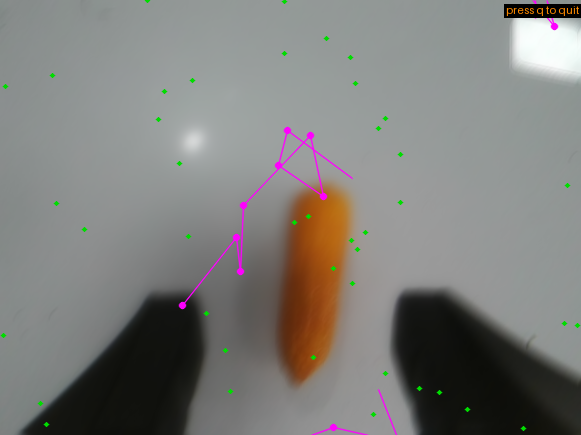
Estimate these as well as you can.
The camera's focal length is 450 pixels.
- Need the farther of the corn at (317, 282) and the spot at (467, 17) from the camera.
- The spot at (467, 17).
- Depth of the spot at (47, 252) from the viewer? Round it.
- 33 centimetres.
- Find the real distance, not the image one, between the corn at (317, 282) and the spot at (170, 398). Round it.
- 22 centimetres.
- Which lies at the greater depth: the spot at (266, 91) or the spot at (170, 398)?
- The spot at (266, 91).
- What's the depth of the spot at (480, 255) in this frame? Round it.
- 36 centimetres.
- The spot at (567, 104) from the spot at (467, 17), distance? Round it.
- 13 centimetres.
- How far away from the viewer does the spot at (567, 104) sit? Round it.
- 42 centimetres.
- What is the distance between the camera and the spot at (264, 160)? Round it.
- 38 centimetres.
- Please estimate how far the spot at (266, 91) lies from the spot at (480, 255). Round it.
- 23 centimetres.
